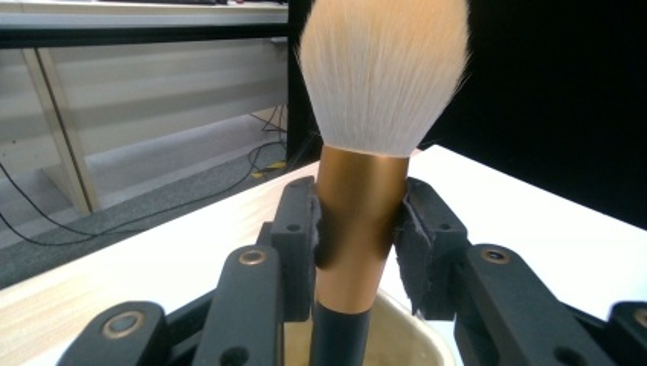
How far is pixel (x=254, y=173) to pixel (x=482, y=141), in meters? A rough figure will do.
1.1 m
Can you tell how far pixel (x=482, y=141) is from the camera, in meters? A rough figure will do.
0.9 m
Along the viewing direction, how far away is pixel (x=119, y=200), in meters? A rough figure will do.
1.4 m
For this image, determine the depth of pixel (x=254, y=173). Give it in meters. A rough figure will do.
1.7 m
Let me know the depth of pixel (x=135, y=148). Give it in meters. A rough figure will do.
1.5 m
